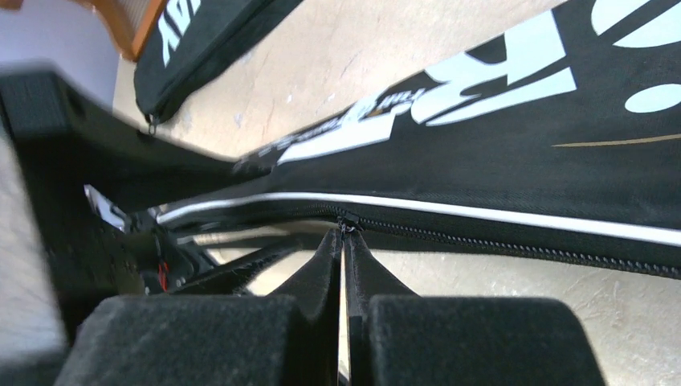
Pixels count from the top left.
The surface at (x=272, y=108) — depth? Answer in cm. 37.3
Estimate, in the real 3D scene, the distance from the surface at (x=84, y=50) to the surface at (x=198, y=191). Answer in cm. 59.1
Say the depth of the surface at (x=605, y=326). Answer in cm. 21.5
